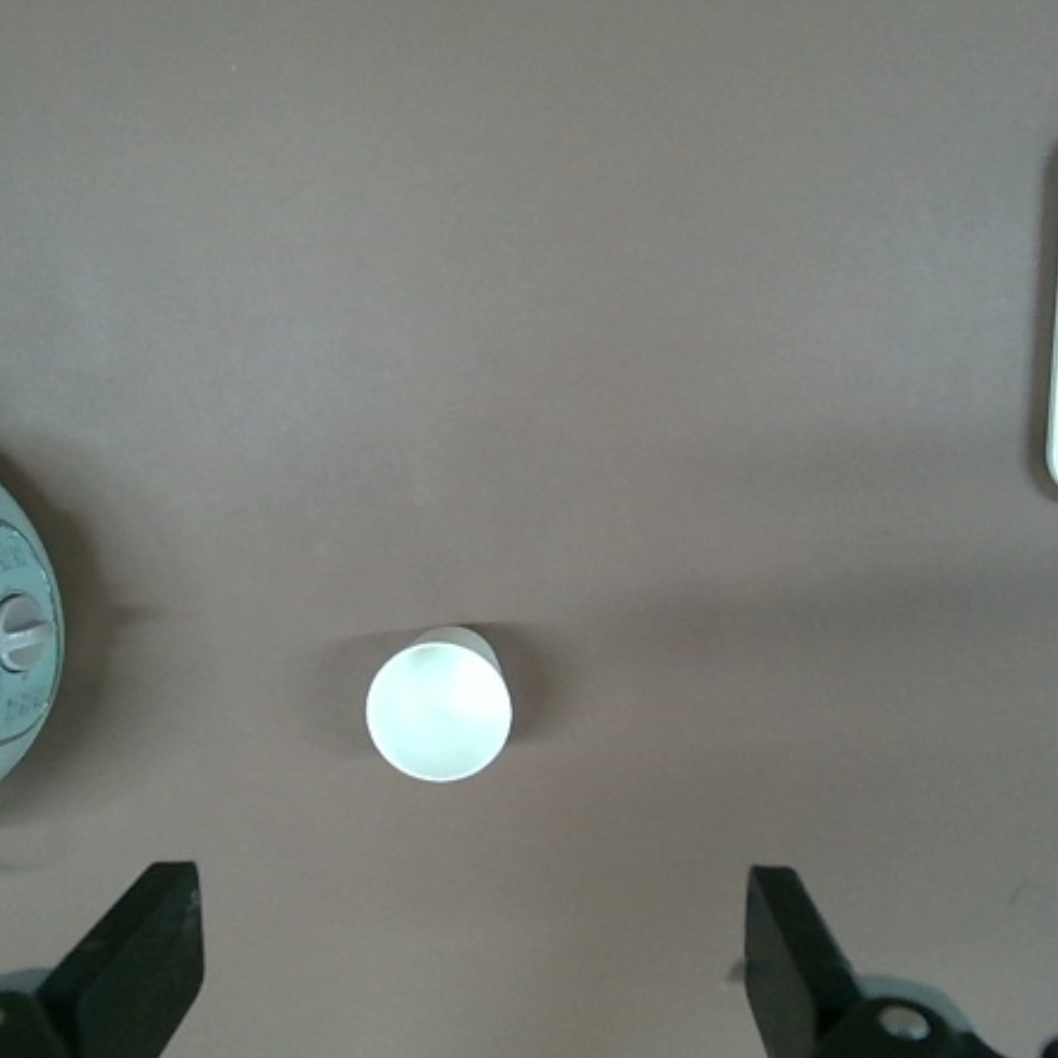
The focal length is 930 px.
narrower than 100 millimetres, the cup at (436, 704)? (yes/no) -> yes
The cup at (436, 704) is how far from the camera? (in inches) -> ~19.4 inches
